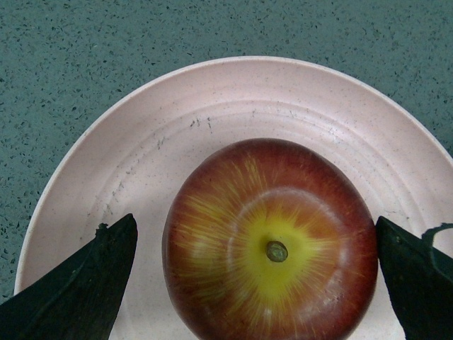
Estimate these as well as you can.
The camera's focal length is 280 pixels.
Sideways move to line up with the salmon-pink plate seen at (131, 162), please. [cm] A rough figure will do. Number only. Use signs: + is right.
-6
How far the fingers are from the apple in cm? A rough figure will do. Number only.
2
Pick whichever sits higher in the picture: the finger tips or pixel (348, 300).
the finger tips
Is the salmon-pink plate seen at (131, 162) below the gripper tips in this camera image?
no
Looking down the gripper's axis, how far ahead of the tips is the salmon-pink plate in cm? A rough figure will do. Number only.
6
